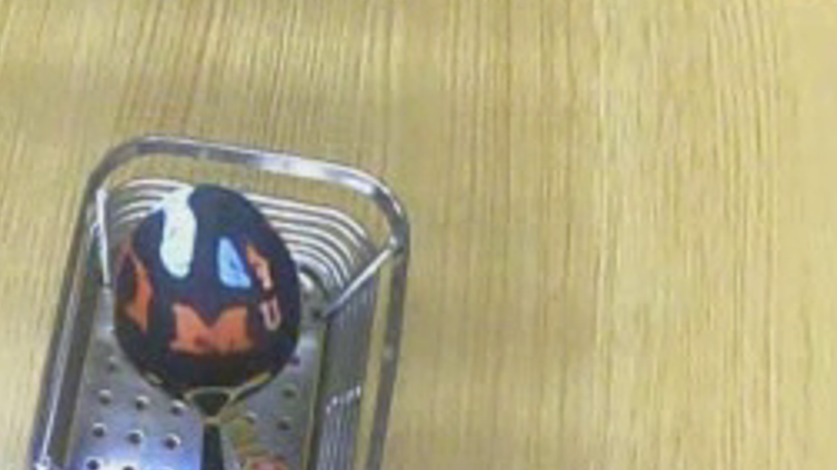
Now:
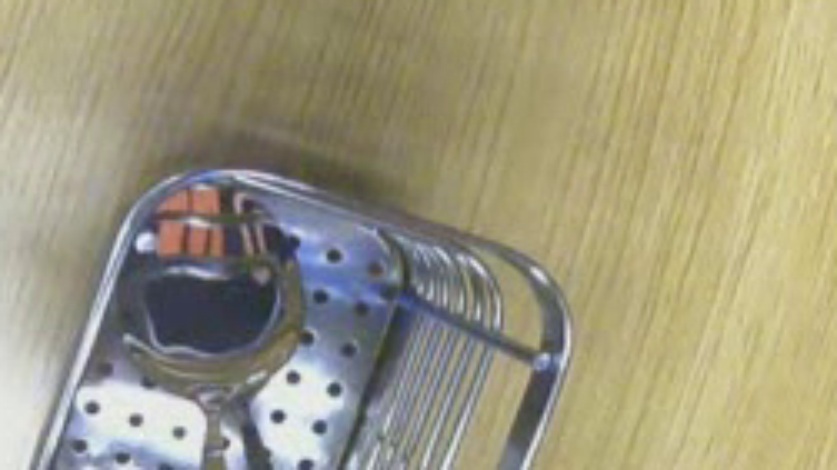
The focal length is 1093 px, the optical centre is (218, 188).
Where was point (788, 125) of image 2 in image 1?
[625, 152]
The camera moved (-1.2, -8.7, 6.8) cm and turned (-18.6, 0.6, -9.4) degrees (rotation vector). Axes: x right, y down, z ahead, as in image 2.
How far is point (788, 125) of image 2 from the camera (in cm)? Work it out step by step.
In image 1: (625, 152)
Lens distortion: too large to triangulate
Depth ≈ 28.2 cm
